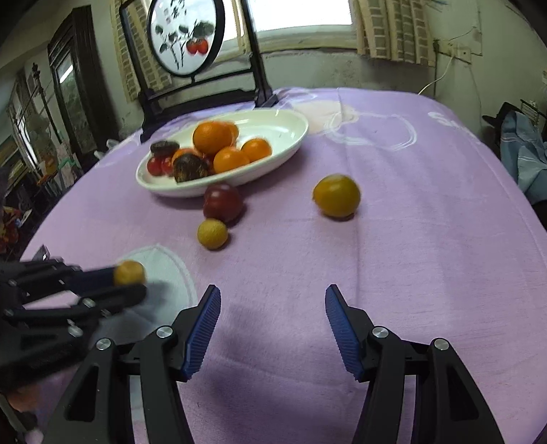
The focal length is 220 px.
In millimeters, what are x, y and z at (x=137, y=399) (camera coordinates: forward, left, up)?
(95, 98, -124)

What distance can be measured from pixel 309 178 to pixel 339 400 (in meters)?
0.211

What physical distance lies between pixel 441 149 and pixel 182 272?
0.356m

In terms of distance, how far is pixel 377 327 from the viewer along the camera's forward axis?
0.242ft

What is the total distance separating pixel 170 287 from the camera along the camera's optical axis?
0.165m

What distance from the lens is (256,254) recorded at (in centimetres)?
17.7

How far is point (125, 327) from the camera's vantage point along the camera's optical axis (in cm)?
14.0

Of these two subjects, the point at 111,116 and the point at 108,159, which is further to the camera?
the point at 111,116

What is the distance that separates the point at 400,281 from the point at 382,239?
4.1 centimetres

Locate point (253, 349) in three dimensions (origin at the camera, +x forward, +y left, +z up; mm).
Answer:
(122, 12, -79)

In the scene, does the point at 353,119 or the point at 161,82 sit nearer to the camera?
the point at 353,119

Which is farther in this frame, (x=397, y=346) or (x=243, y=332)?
(x=243, y=332)

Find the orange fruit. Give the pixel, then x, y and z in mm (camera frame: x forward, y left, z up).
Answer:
(336, 195), at (175, -52, 22)

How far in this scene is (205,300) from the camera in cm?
9.8

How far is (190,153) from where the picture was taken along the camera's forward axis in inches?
8.92

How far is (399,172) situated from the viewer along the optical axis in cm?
21.5

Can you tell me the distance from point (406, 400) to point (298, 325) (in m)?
0.086

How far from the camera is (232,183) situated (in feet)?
0.708
